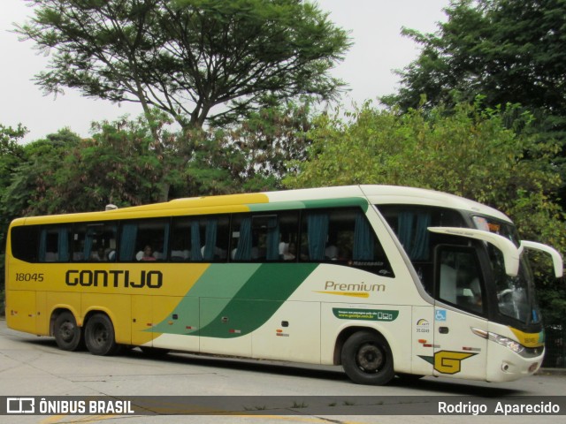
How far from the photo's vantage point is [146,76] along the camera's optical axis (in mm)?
32750

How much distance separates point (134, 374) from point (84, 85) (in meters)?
24.1

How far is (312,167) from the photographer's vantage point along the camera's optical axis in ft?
61.8

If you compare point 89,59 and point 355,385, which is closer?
point 355,385

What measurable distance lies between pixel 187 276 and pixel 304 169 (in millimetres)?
6807

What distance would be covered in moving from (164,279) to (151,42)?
66.7 ft

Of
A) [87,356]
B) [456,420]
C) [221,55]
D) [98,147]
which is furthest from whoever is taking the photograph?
[221,55]

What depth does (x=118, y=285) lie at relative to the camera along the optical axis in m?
15.5

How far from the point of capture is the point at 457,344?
1073 cm

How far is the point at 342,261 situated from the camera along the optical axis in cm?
1209

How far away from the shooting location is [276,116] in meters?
27.4

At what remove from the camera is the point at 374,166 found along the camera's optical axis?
17047 millimetres

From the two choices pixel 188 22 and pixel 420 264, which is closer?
pixel 420 264

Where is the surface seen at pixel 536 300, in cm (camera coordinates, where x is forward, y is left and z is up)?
(1137, -416, -146)

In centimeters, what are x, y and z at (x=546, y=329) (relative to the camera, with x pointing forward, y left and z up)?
(1705, -647, -290)

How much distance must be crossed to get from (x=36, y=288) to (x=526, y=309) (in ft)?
39.3

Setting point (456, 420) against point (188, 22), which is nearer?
point (456, 420)

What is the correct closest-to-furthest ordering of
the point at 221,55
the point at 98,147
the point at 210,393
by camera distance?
1. the point at 210,393
2. the point at 98,147
3. the point at 221,55

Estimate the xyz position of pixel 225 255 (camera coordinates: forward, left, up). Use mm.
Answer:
(13648, 1123, -862)

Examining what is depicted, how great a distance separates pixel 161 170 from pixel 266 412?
63.8 feet

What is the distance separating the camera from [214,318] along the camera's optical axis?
45.1 ft

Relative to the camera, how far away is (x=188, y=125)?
96.8ft

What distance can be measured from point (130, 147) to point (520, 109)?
46.7 ft
